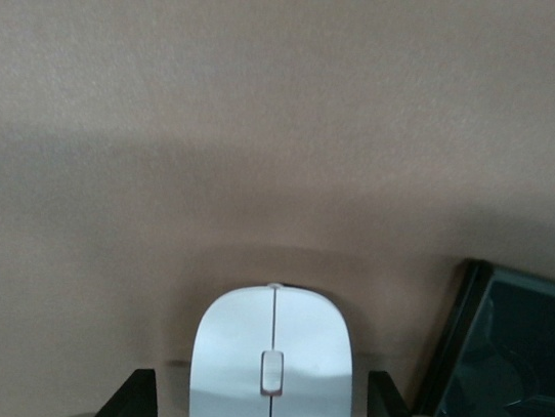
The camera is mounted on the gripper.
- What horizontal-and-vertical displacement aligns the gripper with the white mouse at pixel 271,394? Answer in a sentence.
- It needs 5 millimeters right and 18 millimeters up.
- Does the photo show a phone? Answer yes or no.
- Yes.
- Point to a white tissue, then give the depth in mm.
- I'd need a view that shows the white tissue, and this one doesn't.
